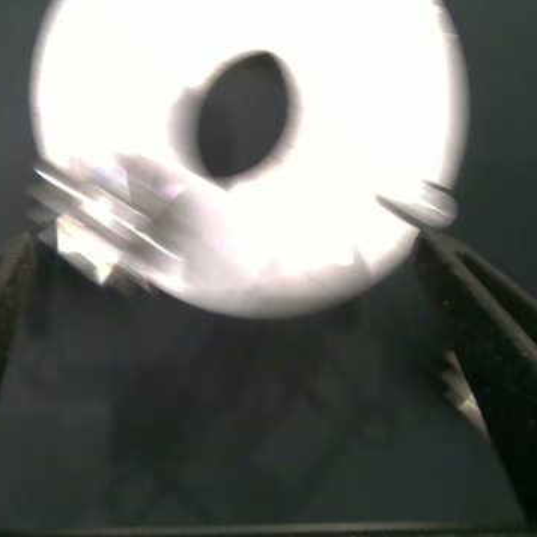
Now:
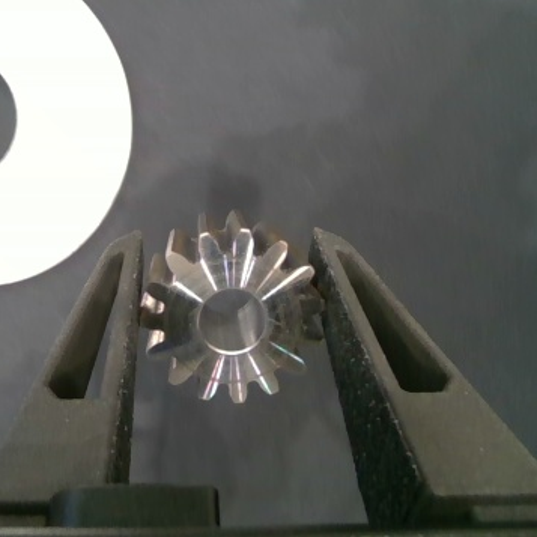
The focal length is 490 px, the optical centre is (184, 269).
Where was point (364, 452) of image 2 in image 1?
on the gripper
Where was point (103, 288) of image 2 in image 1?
on the gripper
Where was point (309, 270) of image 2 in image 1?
on the gripper
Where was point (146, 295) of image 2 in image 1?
on the gripper
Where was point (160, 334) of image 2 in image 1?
on the gripper
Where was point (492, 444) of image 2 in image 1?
on the gripper
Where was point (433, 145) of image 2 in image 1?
out of view
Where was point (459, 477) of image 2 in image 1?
on the gripper
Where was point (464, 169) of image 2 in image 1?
out of view
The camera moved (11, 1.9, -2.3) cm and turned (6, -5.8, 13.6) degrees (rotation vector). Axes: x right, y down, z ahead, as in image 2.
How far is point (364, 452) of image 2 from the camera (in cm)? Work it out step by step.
In image 1: it moves with the camera, so can't triangulate
Depth ≈ 8.5 cm
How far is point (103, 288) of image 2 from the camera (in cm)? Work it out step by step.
In image 1: it moves with the camera, so can't triangulate
Depth ≈ 10.1 cm
